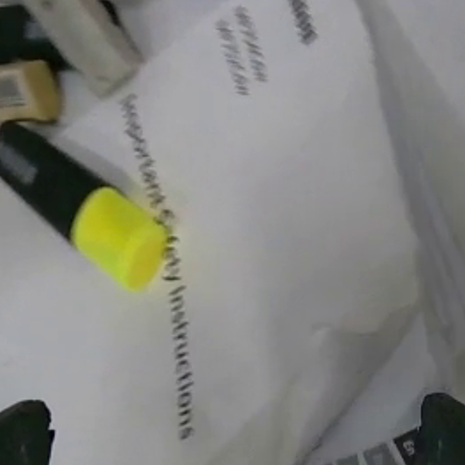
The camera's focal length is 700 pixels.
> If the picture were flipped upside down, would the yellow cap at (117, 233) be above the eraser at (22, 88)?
yes
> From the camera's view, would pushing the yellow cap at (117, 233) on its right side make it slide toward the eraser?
yes
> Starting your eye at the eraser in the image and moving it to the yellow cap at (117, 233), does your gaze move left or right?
right
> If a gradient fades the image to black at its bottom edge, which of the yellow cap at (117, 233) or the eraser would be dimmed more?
the yellow cap
